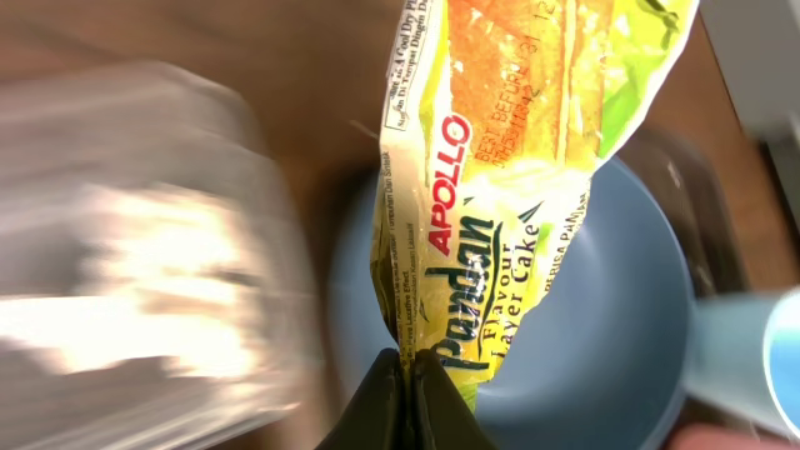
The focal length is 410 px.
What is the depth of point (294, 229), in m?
0.248
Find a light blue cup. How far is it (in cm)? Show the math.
Position in the image: (743, 369)
Opposite edges: (742, 294), (742, 416)
Size in the image = 416 - 294 = 122 px
Actual size ≈ 6.5 cm
Distance = focal length × actual size / size in the image = 410 × 6.5 / 122 = 21.8 cm
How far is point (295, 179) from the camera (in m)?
0.254
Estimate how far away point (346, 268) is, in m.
0.248
